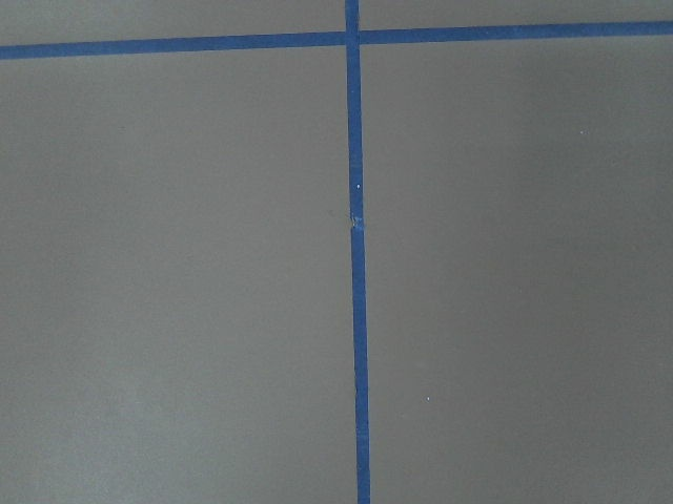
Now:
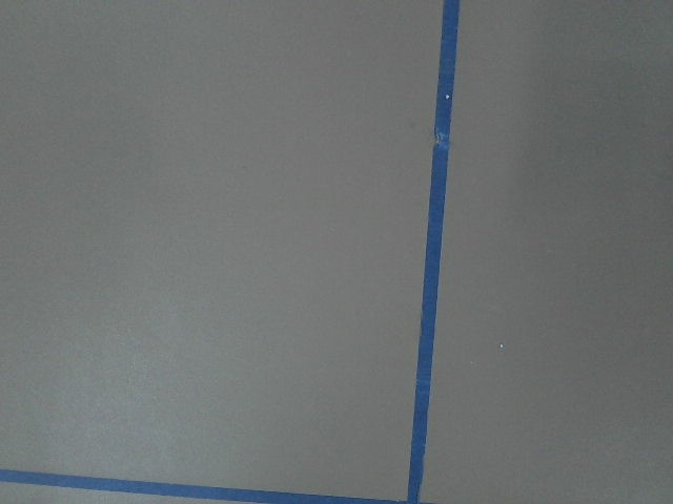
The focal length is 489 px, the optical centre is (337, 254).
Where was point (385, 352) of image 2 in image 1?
[325, 412]
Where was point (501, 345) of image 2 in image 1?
[427, 398]
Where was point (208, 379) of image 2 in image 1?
[168, 449]
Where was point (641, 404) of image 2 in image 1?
[559, 442]
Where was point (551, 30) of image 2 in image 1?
[440, 126]
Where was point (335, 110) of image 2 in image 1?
[264, 204]
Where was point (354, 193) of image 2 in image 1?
[286, 273]
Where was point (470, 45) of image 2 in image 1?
[373, 143]
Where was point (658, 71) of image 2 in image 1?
[534, 153]
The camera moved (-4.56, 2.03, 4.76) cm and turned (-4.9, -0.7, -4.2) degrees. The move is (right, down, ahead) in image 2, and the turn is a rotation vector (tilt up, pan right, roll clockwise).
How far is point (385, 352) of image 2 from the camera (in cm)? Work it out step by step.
In image 1: (325, 412)
Lens distortion: small
Without the rotation = (325, 412) rotated by (4.9, 0.7, 4.2) degrees = (321, 366)
Disparity in x = 321 - 385 = -64 px
Pixels from centre = 321 - 337 = -16 px
Depth = (focal length · move right - pixels from centre · move ahead) / disparity = (489 · (-4.56) - (-16) · 4.76) / (-64) = (-2229.84 - (-76.16)) / (-64) = -2153.68 / (-64) = 33.7 cm
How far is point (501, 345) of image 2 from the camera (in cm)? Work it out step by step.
In image 1: (427, 398)
Lens distortion: small
Without the rotation = (427, 398) rotated by (4.9, 0.7, 4.2) degrees = (422, 360)
Disparity in x = 422 - 501 = -79 px
Pixels from centre = 422 - 337 = 85 px
Depth = (focal length · move right - pixels from centre · move ahead) / disparity = (489 · (-4.56) - 85 · 4.76) / (-79) = (-2229.84 - 404.6) / (-79) = -2634.44 / (-79) = 33.3 cm
